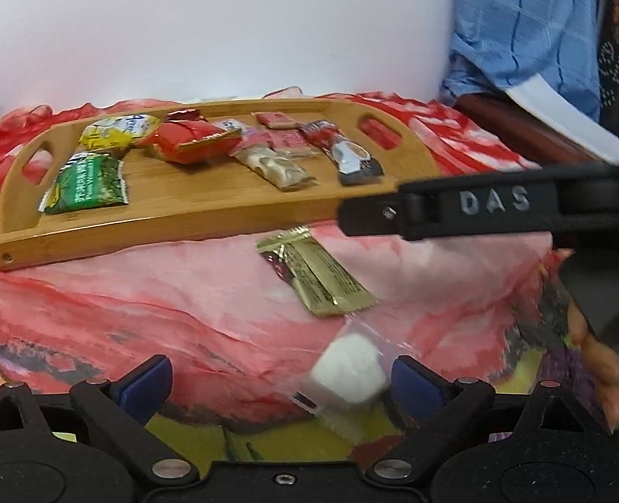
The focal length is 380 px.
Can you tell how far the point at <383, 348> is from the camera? About 7.1 in from the camera.
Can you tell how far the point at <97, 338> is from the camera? About 6.8 in from the camera.
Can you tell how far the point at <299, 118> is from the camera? About 17.4 in from the camera.
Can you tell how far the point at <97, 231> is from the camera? About 8.1 in from the camera.
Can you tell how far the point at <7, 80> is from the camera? About 18.3 in from the camera.
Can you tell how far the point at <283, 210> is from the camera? About 9.7 in from the camera.
